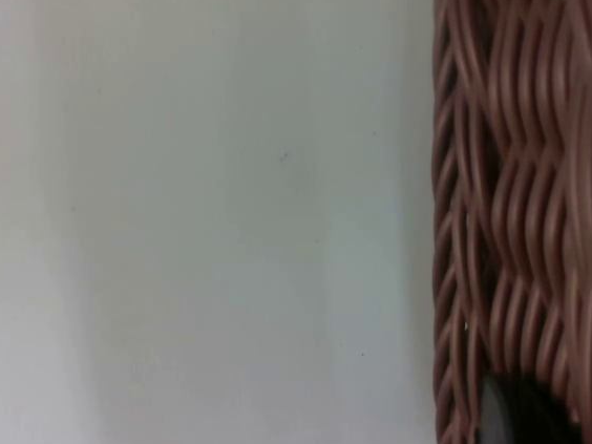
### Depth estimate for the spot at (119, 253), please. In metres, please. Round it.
roughly 0.24 m

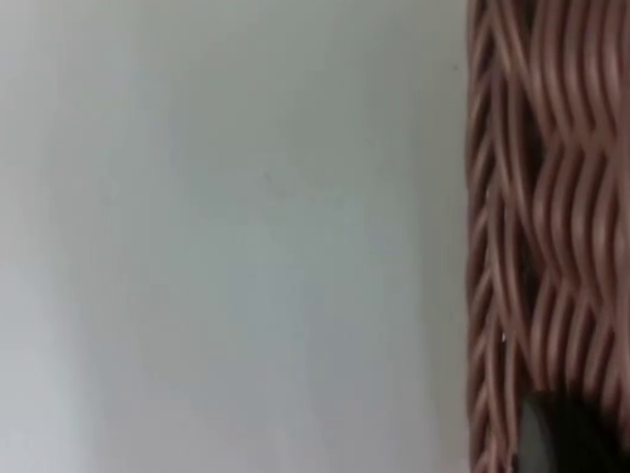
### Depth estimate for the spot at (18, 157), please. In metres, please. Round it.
roughly 0.19 m

